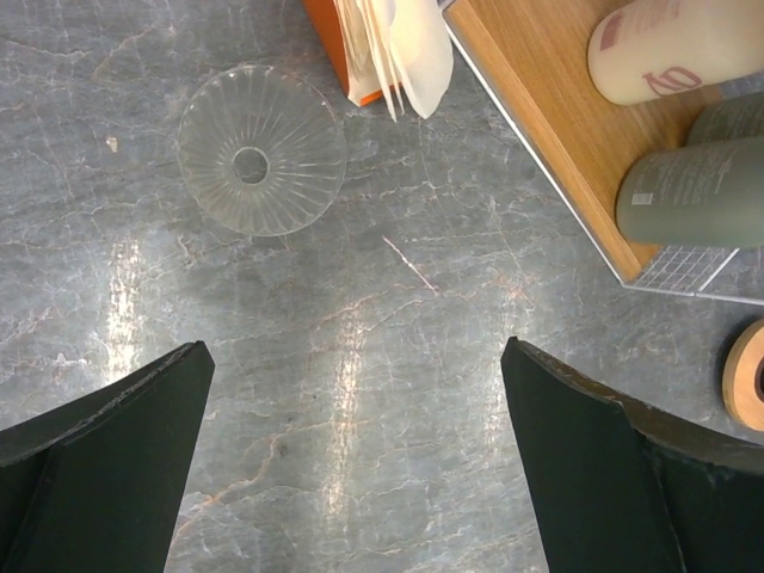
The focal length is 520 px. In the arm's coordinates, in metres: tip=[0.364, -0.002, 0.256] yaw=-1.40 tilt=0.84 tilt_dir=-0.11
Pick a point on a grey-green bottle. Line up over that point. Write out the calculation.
Grey-green bottle: at (741, 191)
Spot straight below the gripper: (259, 287)
Offset right in the image ≈ 0.313 m
Offset up in the image ≈ 0.070 m
Image right, in the arm's axes = (cos(yaw), sin(yaw)) = (cos(-1.40), sin(-1.40)) = (0.170, -0.985)
Image up, in the arm's axes = (-sin(yaw), cos(yaw)) = (0.985, 0.170)
Move = offset right × image right + offset up × image up = 0.313 × (0.170, -0.985) + 0.070 × (0.985, 0.170) = (0.122, -0.296) m
Target = tip + move = (0.364, -0.002) + (0.122, -0.296) = (0.486, -0.298) m
Length of the move = √(0.122² + (-0.296)²) = 0.320 m
Lined up before the move (within 0.02 m)? 0.320 ≥ 0.02, so no
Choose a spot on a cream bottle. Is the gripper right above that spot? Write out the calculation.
Cream bottle: at (671, 47)
Spot straight below the gripper: (259, 287)
Offset right in the image ≈ 0.273 m
Offset up in the image ≈ 0.170 m
Image right, in the arm's axes = (cos(yaw), sin(yaw)) = (cos(-1.40), sin(-1.40)) = (0.170, -0.985)
Image up, in the arm's axes = (-sin(yaw), cos(yaw)) = (0.985, 0.170)
Move = offset right × image right + offset up × image up = 0.273 × (0.170, -0.985) + 0.170 × (0.985, 0.170) = (0.214, -0.240) m
Target = tip + move = (0.364, -0.002) + (0.214, -0.240) = (0.578, -0.242) m
Length of the move = √(0.214² + (-0.240)²) = 0.322 m
Lined up (within 0.02 m)? 0.322 ≥ 0.02, so no
